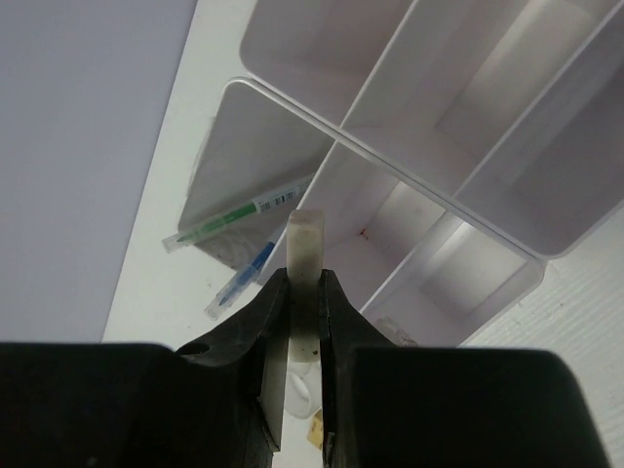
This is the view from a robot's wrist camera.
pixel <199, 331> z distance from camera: 45.0 centimeters
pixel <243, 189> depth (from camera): 21.4 centimeters
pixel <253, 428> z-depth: 6.8 centimeters
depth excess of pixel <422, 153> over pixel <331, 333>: 9.8 centimeters
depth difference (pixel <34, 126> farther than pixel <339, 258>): 6.0 centimeters
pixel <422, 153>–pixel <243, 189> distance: 9.8 centimeters
